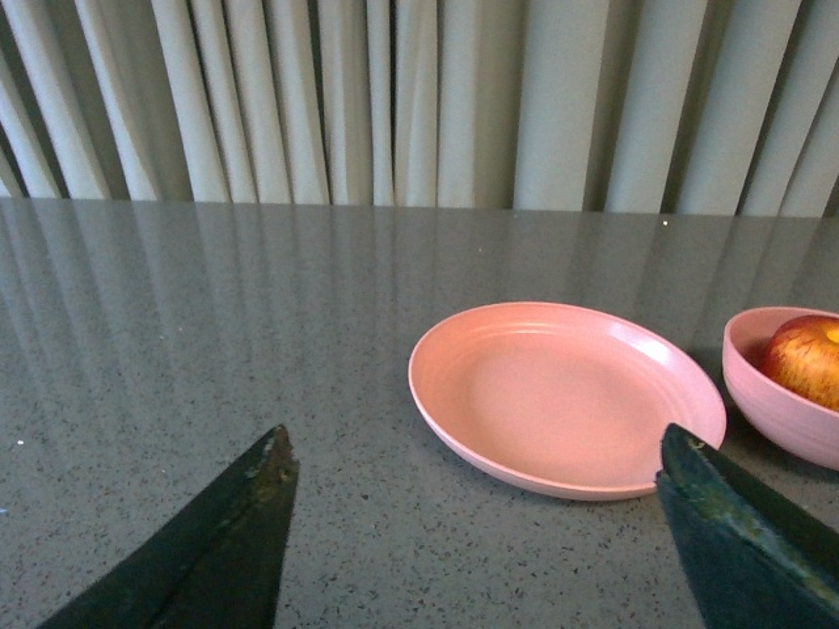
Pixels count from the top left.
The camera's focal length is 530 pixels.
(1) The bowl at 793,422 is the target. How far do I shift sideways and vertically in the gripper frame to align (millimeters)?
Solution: To line the gripper up with the bowl at 793,422 in its own frame, it should move 192 millimeters to the right and 116 millimeters down.
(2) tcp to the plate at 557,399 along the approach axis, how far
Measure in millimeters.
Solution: 201 millimeters from the fingertips.
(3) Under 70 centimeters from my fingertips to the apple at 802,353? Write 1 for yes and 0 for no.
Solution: 1
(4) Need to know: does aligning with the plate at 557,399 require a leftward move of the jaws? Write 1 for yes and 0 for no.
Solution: 0
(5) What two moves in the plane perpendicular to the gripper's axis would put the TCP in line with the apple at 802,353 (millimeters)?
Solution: The alignment correction needed for the apple at 802,353 in gripper coordinates is 224 millimeters to the right and 104 millimeters down.
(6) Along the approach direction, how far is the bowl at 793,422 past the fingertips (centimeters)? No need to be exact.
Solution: Around 14 centimeters to go.
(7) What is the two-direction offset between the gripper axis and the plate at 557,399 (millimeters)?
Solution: It's 85 millimeters to the right and 151 millimeters down in the gripper's frame.
